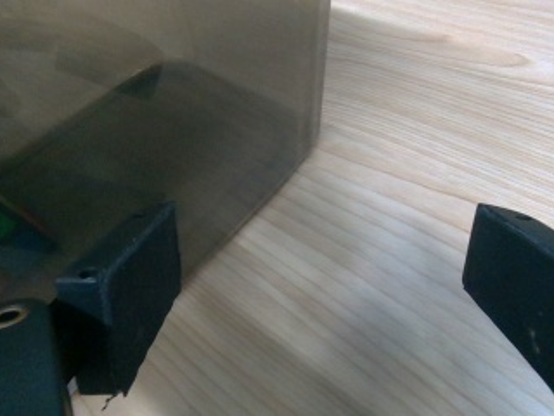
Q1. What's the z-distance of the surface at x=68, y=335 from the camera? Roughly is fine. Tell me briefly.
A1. The surface at x=68, y=335 sits about 7cm away.

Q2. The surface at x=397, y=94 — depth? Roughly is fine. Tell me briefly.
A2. 18cm.

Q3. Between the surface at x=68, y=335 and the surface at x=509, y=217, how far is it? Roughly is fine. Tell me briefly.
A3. That's roughly 9cm.

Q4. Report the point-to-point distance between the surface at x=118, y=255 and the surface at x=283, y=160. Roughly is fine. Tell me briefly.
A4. Estimated: 9cm.

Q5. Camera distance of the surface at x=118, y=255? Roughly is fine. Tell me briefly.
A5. 7cm, roughly.

